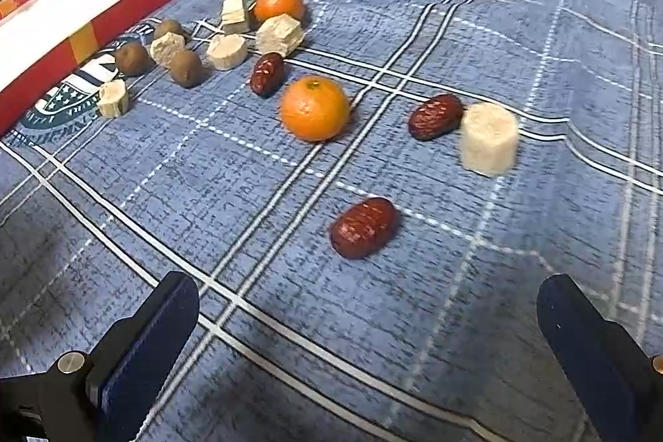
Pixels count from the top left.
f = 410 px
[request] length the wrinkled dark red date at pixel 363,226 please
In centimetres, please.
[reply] 2.9
